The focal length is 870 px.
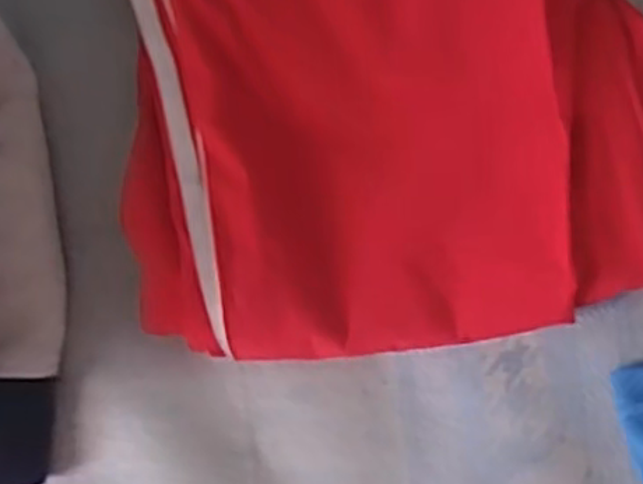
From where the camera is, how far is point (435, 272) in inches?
16.41

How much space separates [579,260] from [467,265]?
5.3 centimetres

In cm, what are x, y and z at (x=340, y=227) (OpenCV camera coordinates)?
(1.0, -0.7, 42.4)

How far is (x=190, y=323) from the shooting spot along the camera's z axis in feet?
1.40

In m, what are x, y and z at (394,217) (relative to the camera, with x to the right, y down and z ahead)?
(0.036, -0.012, 0.423)

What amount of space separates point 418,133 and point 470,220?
4.9 centimetres

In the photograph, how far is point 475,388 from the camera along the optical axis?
17.25 inches

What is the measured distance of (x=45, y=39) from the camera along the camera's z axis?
1.581 ft

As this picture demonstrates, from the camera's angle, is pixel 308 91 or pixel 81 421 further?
pixel 81 421

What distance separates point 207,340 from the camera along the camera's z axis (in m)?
0.43

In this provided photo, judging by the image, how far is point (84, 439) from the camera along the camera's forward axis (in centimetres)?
47.7

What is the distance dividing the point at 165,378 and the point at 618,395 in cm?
23.2

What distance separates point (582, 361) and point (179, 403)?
209 millimetres

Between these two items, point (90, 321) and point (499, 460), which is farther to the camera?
point (90, 321)

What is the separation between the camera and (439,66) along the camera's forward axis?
424 mm

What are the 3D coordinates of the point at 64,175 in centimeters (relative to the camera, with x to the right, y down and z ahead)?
(-12.9, -3.3, 48.0)

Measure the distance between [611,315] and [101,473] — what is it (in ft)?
0.91

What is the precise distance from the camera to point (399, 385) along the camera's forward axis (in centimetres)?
44.9

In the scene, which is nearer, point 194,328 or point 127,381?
point 194,328

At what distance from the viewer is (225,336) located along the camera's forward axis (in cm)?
42.1

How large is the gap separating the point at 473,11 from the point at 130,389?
0.26 meters
